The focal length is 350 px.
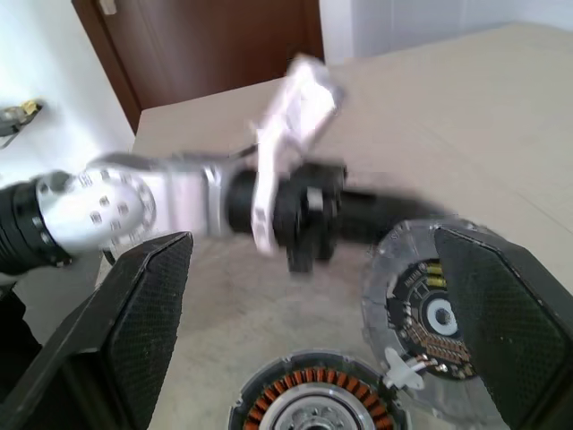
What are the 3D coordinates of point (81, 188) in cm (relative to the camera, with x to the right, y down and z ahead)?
(-11.9, -1.6, 20.9)

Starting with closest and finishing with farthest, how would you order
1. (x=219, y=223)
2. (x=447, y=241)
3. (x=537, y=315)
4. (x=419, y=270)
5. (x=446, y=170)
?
1. (x=537, y=315)
2. (x=447, y=241)
3. (x=419, y=270)
4. (x=219, y=223)
5. (x=446, y=170)

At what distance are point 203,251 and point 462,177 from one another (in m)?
0.272

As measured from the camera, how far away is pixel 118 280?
6.9 cm

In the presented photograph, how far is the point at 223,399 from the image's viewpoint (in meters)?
0.234

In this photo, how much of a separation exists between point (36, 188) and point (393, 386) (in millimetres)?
231

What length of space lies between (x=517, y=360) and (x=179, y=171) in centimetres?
19.2

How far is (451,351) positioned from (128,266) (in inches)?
5.23

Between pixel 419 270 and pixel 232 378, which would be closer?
pixel 419 270

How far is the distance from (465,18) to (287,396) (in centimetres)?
99.3

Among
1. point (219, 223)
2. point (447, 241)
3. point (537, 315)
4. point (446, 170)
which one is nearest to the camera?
point (537, 315)

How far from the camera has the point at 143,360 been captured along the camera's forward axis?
0.067m

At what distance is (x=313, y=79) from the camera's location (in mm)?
182

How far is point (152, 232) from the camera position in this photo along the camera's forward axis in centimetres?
22.2

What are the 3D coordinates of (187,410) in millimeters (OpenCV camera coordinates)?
(-63, 129, 233)

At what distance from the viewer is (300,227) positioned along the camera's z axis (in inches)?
7.87

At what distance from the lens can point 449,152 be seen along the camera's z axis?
403 mm

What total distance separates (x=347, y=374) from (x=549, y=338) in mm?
145

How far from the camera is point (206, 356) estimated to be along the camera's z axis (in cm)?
26.1

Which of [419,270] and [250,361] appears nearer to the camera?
[419,270]

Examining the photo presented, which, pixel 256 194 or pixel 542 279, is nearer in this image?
pixel 542 279

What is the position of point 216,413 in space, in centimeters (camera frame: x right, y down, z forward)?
(-4.3, 12.8, 22.8)

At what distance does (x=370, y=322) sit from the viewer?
0.593 ft
